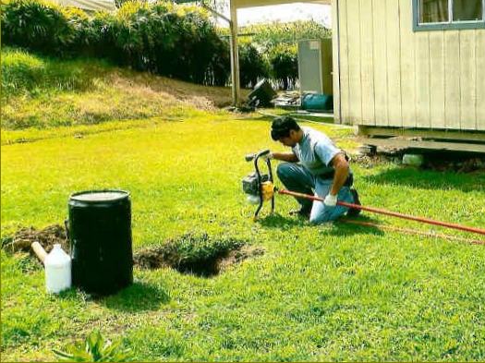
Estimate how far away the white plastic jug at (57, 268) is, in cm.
548.0
